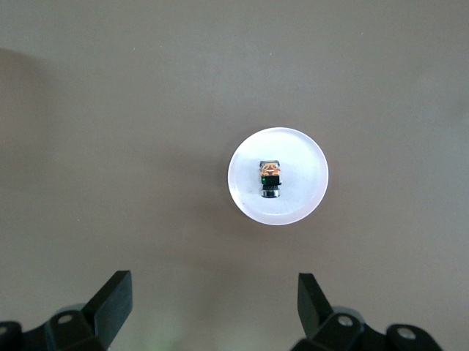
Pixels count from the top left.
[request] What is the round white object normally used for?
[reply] Holding or serving food
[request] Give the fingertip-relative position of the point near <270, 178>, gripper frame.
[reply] right 7.6 cm, up 1.7 cm, forward 35.0 cm
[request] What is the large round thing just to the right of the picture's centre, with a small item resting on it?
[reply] A white plate
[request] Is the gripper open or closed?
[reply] The gripper is open.
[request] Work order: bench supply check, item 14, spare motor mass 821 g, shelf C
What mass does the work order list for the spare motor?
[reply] 821 g
